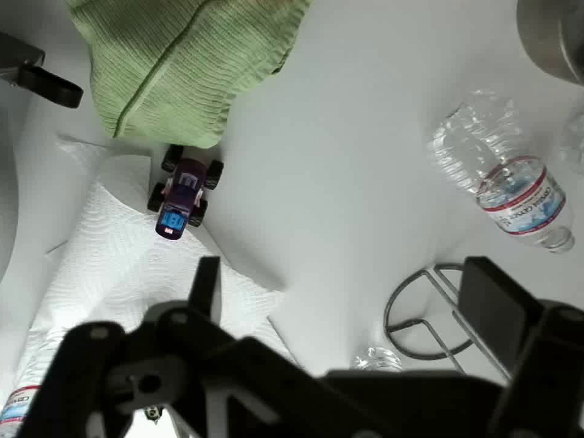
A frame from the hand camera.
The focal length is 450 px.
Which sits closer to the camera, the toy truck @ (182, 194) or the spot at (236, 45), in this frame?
The spot at (236, 45)

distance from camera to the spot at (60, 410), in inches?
About 3.2 inches

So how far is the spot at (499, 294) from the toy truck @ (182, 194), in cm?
About 29.9 centimetres

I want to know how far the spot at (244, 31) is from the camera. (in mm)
About 302 millimetres

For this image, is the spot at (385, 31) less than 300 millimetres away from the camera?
No

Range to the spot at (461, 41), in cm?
About 40.3 centimetres

